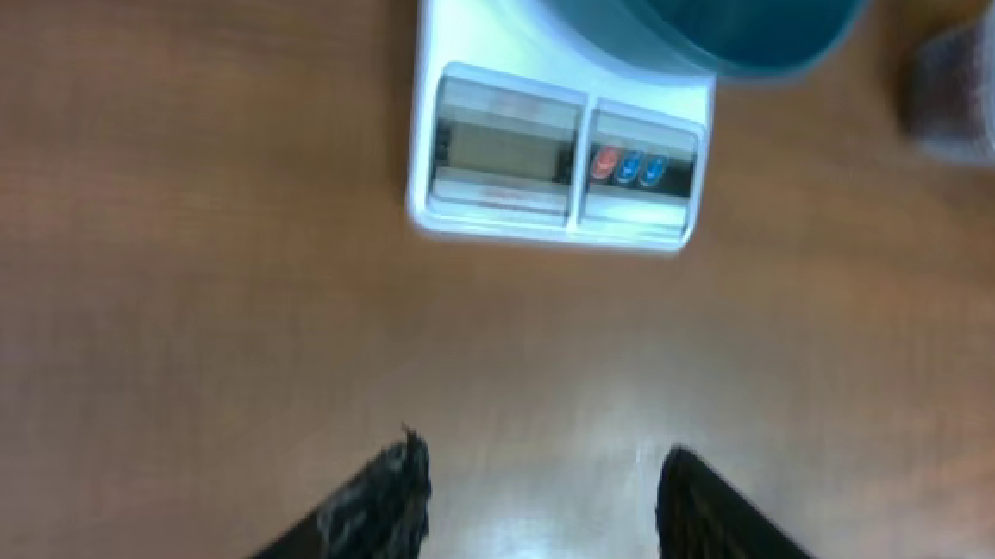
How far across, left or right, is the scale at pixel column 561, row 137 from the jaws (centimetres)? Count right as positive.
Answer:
0.4
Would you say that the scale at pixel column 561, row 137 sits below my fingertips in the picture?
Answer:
no
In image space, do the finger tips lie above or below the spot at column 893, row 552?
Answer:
above
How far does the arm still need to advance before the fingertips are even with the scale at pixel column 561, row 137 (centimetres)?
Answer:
18.6
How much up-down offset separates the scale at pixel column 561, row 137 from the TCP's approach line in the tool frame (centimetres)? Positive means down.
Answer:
-1.7
